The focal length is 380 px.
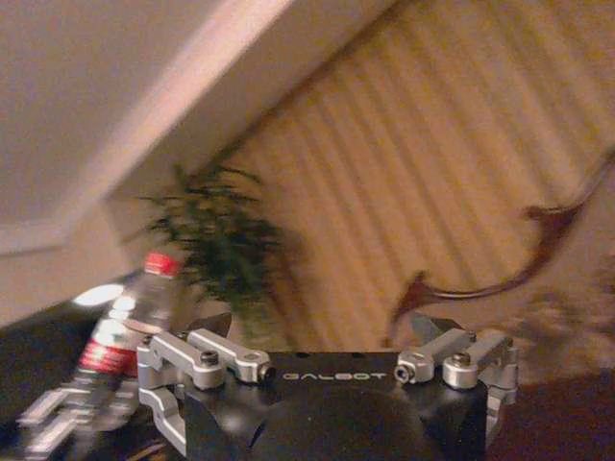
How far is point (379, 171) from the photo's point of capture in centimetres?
241.7

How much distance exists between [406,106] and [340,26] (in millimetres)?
600

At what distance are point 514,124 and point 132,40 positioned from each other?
199.6cm

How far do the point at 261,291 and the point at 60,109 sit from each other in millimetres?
1516

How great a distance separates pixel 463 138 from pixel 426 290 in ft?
3.018

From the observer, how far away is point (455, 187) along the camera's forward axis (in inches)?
86.33

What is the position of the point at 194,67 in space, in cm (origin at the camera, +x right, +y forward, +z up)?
(-59.9, 206.0, 91.4)

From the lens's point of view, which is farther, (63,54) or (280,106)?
(280,106)

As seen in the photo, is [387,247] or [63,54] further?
[387,247]

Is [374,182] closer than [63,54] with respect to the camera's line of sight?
No

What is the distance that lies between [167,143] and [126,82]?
1.470 feet

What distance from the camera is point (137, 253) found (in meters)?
2.822

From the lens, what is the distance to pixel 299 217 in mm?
2797

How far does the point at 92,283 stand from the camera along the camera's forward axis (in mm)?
2991

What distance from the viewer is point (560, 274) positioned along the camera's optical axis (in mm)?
1478

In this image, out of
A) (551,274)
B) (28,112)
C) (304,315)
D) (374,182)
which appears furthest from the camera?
(304,315)

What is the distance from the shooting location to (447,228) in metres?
2.252

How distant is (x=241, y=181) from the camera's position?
9.861ft

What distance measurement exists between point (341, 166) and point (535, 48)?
1233 millimetres

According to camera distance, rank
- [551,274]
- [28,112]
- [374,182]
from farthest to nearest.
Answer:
1. [374,182]
2. [28,112]
3. [551,274]

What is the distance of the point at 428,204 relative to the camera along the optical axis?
7.505 feet

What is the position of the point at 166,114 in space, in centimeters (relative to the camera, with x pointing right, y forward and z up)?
(-81.7, 223.9, 71.0)

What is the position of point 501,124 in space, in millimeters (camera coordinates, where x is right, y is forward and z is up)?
(1063, 2006, 586)
